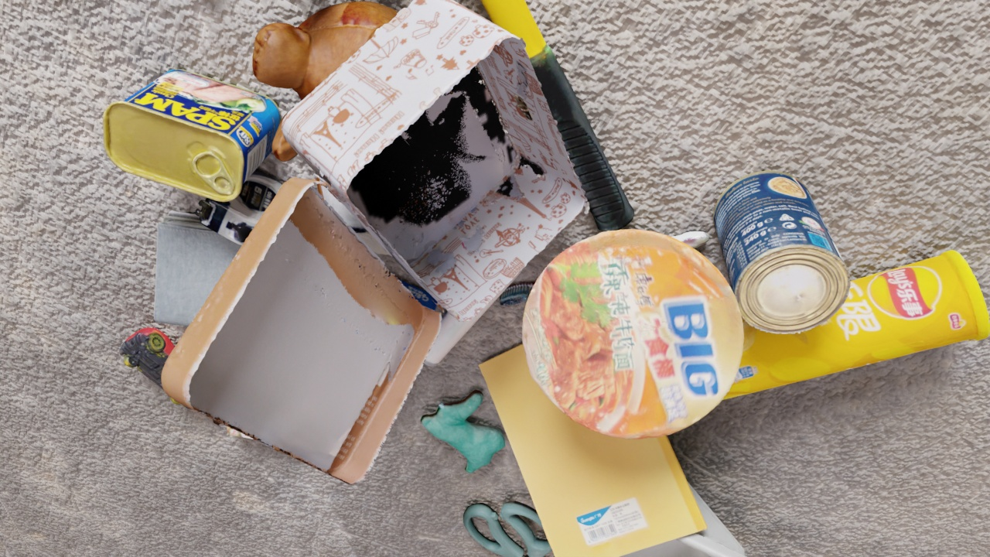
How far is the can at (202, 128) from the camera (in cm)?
53.8
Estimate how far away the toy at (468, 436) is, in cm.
73.0
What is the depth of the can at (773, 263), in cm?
51.9
